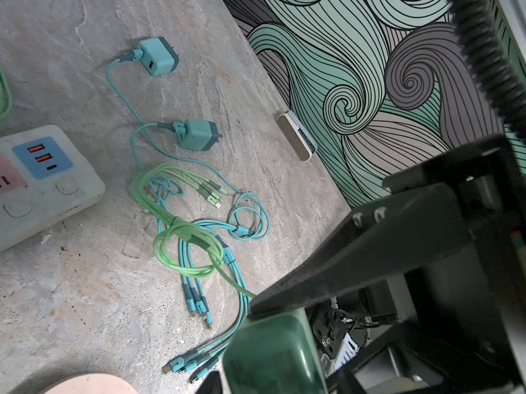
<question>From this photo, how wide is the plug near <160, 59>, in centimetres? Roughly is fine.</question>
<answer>Best guess: 5 centimetres.</answer>
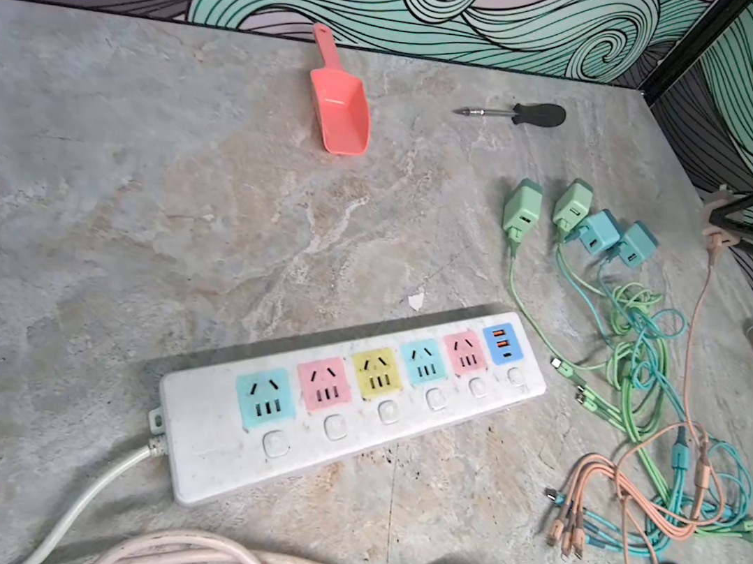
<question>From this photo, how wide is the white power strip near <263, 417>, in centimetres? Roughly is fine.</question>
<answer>Best guess: 8 centimetres.</answer>
